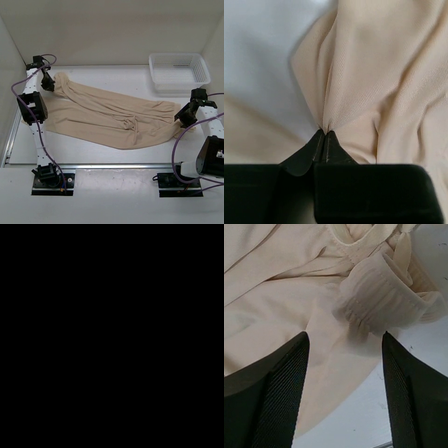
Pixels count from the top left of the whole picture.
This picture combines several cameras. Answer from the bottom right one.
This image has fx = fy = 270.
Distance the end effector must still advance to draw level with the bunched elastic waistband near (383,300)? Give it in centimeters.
The bunched elastic waistband near (383,300) is 1.7cm ahead.

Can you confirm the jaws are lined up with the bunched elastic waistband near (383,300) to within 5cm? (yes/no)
yes

